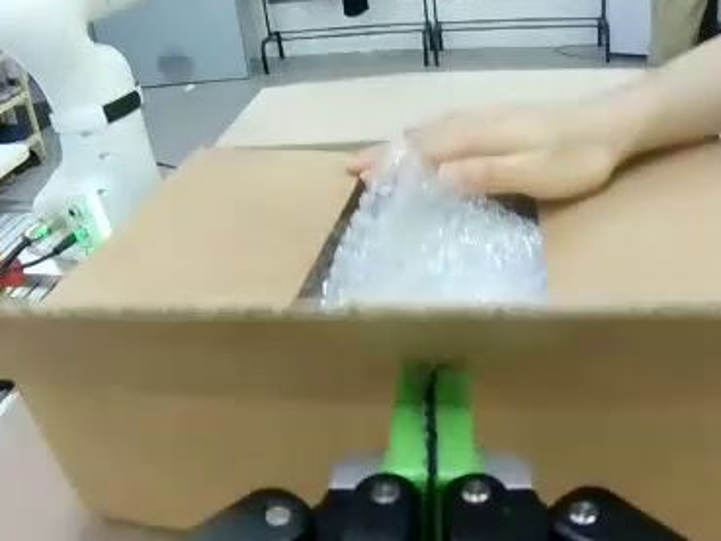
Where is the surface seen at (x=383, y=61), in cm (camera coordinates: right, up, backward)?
(13.0, 120.1, -390.1)

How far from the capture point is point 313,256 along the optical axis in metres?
0.33

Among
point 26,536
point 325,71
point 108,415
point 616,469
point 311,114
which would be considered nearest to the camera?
point 616,469

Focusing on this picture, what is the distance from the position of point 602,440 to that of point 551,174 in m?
0.15

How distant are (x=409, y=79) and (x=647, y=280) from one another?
31.4cm

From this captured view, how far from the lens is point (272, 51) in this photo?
4145 millimetres

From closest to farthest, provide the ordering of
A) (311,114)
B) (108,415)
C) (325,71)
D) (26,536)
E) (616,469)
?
(616,469), (108,415), (26,536), (311,114), (325,71)

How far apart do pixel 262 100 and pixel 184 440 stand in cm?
34.1

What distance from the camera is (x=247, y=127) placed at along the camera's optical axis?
1.655 feet

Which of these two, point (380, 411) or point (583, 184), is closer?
point (380, 411)

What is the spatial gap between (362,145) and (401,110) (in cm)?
4.9

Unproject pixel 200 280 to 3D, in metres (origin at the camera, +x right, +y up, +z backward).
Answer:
(-0.075, -0.005, -0.320)

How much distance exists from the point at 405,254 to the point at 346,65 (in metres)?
3.79

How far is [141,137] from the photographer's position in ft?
2.73

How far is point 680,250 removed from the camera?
0.955 ft

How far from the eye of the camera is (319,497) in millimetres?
280

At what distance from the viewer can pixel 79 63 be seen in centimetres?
71.7

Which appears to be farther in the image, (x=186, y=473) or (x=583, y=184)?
(x=583, y=184)

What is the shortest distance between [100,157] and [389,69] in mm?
3156

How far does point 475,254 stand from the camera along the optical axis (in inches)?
12.21

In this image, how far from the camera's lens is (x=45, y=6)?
63.9 cm

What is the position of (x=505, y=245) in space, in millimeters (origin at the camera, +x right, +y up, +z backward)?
(66, 11, -316)

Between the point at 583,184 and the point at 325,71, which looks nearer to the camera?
the point at 583,184
